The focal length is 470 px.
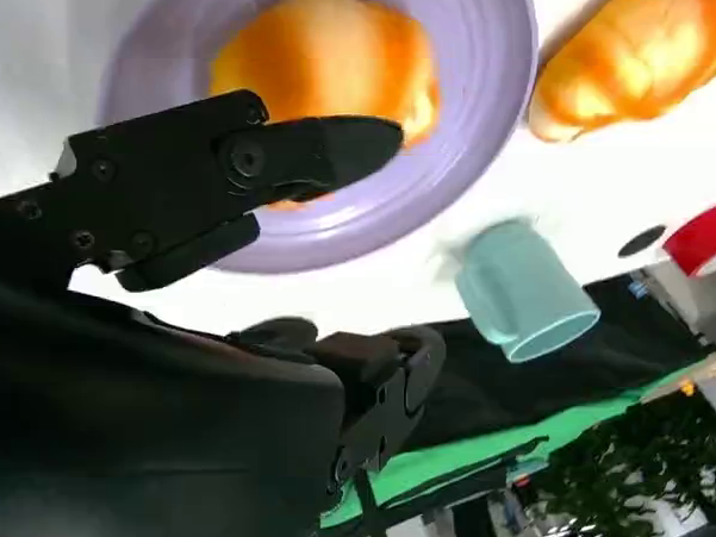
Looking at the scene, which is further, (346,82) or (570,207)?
(570,207)

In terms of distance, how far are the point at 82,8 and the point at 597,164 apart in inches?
13.85

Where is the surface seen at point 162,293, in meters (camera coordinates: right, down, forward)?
(-0.127, 0.016, 0.302)

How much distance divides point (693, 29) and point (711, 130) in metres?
0.222

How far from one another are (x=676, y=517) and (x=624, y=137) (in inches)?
180.66

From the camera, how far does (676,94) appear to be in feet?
0.794

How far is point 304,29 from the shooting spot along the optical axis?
16.1 centimetres

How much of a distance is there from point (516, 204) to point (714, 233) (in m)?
0.322

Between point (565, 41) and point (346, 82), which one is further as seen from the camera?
point (565, 41)

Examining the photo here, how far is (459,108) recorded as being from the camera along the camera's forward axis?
0.813ft

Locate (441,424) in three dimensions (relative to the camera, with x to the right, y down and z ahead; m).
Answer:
(0.138, 0.260, 0.773)

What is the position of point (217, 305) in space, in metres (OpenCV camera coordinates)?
(-0.101, 0.027, 0.335)

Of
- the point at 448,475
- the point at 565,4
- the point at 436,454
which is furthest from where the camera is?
the point at 448,475

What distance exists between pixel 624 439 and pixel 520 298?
13.431 ft

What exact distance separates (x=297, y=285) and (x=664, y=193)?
373 mm

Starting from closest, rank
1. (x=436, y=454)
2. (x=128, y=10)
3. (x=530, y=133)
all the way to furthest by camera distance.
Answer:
(x=128, y=10)
(x=530, y=133)
(x=436, y=454)

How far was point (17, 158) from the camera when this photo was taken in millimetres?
192

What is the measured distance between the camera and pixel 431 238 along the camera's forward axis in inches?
14.61

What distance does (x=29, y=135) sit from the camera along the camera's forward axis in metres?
0.185

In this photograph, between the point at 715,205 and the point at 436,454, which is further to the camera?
the point at 436,454

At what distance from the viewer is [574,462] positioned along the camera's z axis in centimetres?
380.6

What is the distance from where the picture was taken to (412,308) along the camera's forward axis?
0.472 metres

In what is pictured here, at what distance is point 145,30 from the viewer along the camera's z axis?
0.167m
